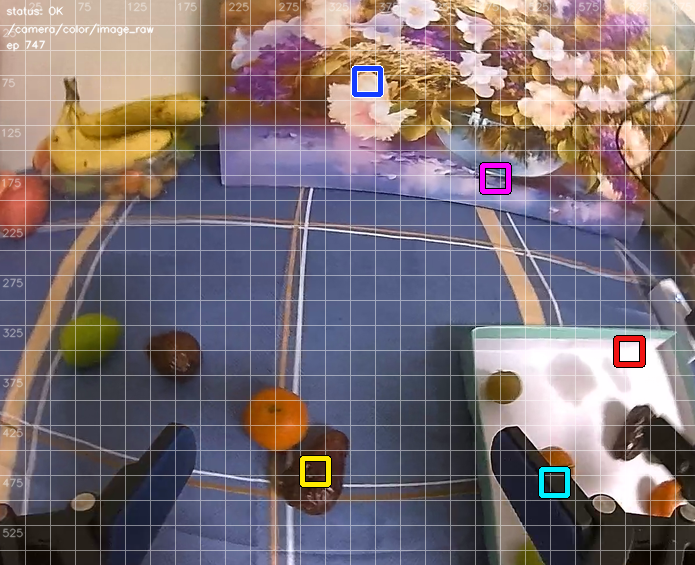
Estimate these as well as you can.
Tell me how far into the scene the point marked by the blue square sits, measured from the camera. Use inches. 12.3 inches.
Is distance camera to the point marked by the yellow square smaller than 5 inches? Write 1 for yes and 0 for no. 0
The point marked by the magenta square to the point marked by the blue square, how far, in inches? 7.1 inches.
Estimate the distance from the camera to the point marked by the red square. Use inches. 11.1 inches.
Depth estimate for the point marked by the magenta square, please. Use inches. 14.8 inches.
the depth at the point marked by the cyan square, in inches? 2.7 inches.
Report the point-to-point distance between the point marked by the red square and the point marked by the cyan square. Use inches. 12.7 inches.
